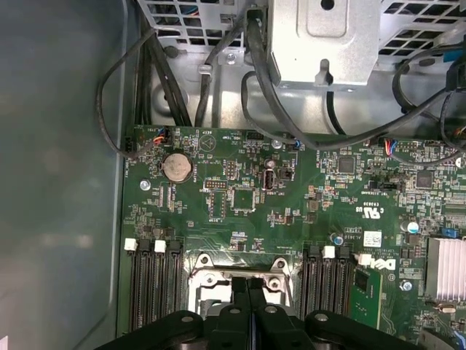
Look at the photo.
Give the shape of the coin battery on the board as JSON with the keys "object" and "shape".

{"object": "coin battery", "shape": "round"}

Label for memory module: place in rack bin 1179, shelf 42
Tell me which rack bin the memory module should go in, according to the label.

Rack bin 1179

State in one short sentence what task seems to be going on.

A robot gripper seems to be working on the circuit board inside an open computer or server chassis.

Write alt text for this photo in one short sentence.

A black gripper reaches over a green circuit board in an open metal case with dark cables.

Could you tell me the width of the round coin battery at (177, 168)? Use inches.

around 0.9 inches

